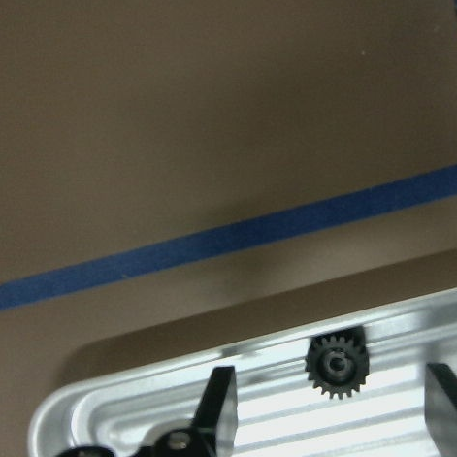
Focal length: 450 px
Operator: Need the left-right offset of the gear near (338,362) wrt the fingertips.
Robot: 0.1 inches right
